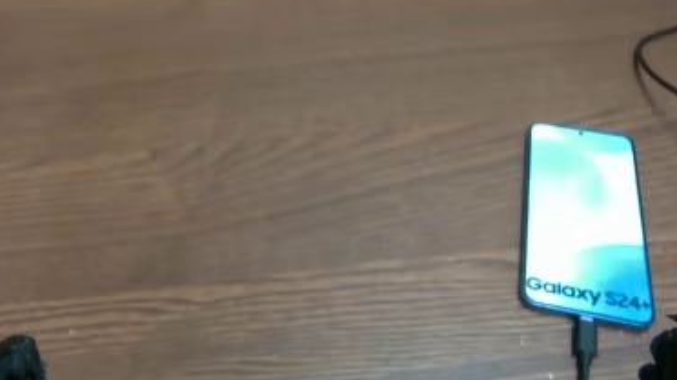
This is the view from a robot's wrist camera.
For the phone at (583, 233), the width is 7.9 cm.
